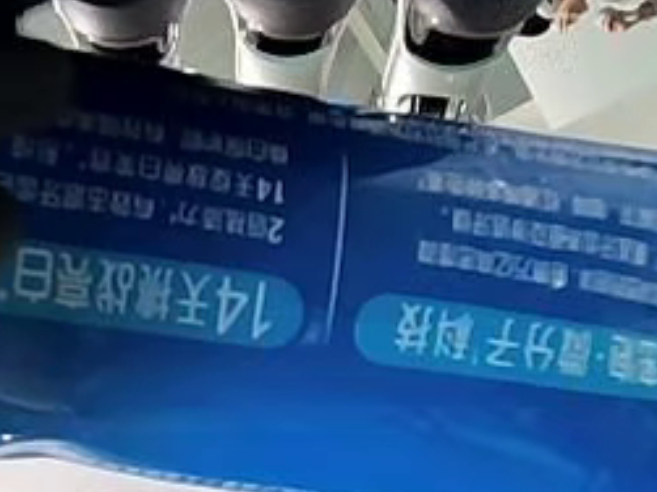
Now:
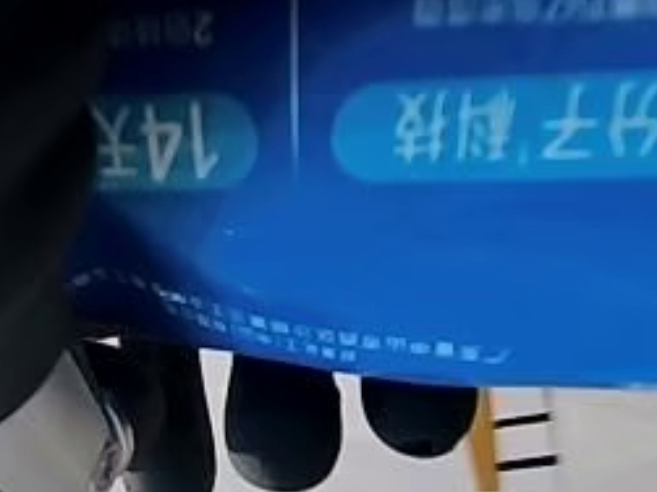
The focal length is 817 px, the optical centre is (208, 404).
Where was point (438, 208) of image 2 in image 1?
moved
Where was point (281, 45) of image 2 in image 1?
moved
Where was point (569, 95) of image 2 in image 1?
moved
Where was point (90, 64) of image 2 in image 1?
on the gripper
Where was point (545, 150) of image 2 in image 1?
moved
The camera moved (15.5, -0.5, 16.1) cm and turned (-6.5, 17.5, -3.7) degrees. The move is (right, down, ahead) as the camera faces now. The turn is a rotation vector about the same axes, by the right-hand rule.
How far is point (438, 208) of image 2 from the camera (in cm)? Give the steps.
In image 1: it moved, so can't triangulate
Depth by eye ≈ 8.7 cm
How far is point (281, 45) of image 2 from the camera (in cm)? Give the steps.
In image 1: it moved, so can't triangulate
Depth by eye ≈ 8.3 cm
